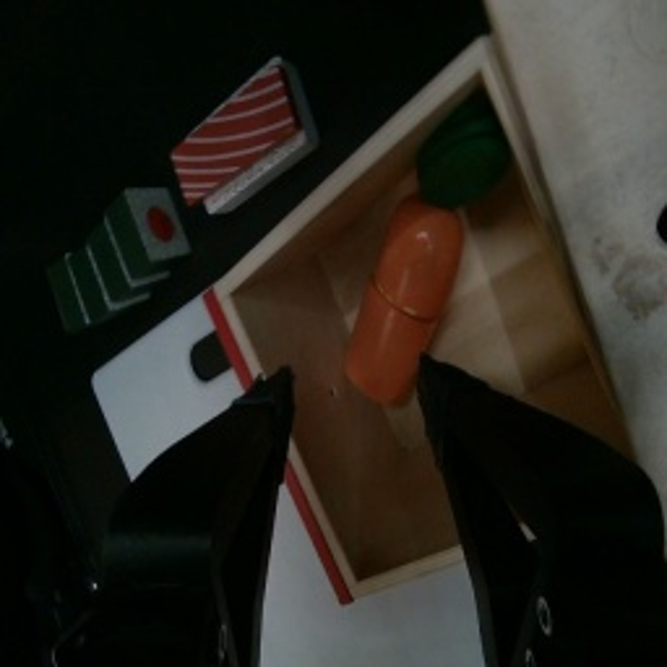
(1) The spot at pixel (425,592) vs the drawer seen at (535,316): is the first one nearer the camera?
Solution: Nope.
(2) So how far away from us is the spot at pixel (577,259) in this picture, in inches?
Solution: 4.2 in.
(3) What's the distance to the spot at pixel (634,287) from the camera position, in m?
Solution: 0.103 m.
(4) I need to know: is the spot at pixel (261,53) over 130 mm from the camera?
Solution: Yep.
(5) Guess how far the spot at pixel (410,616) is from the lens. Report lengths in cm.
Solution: 25.6 cm.
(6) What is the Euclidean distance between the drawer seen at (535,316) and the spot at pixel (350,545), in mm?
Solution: 124 mm.
